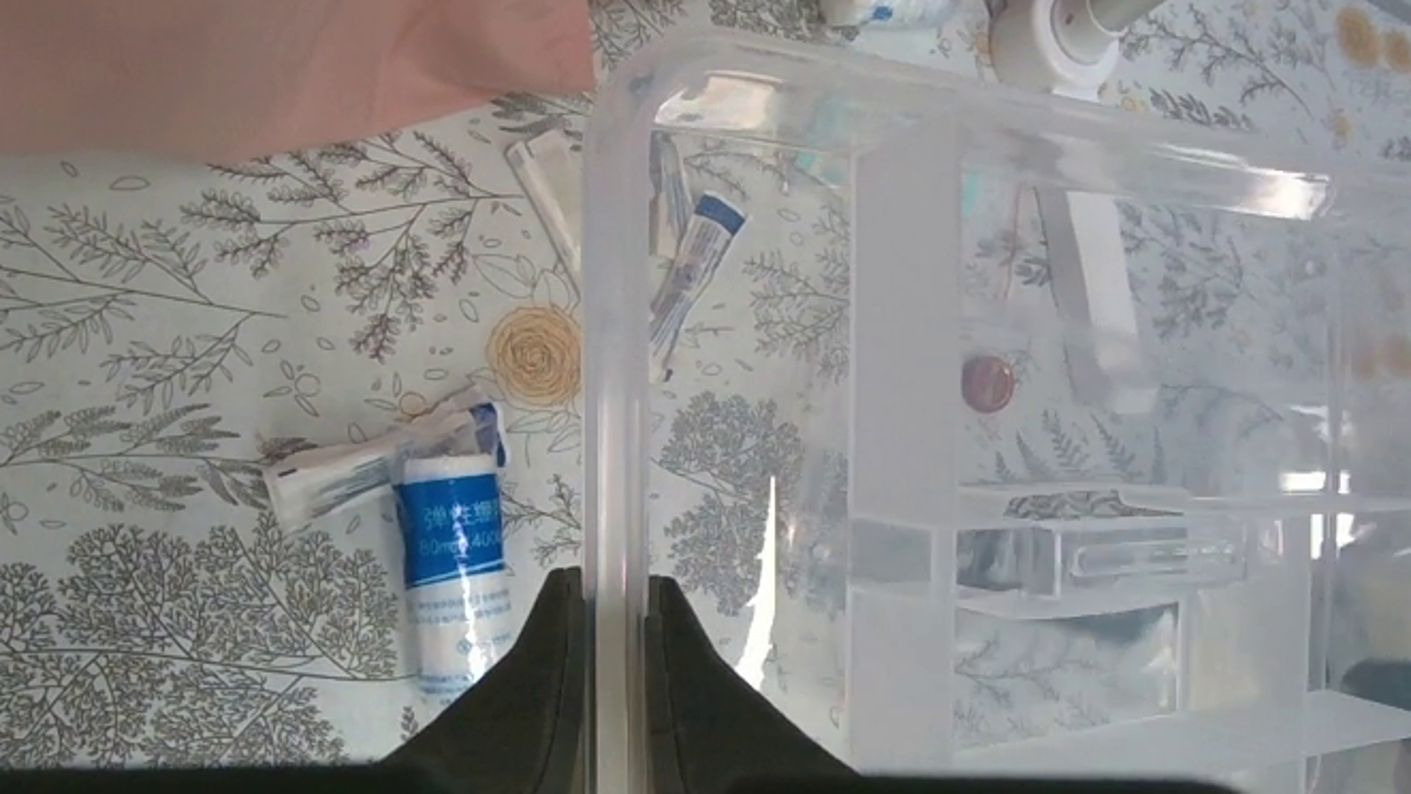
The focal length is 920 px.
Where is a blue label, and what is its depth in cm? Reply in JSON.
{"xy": [449, 506], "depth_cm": 30.1}
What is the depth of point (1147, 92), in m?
0.495
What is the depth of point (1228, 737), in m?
0.245
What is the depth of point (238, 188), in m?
0.320
